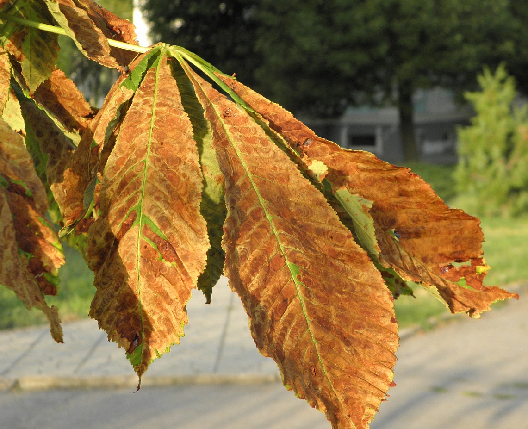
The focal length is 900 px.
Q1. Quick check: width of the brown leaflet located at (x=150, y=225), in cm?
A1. 5.2

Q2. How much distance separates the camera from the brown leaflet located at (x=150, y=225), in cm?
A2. 43.5

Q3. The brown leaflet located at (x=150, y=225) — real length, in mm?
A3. 155

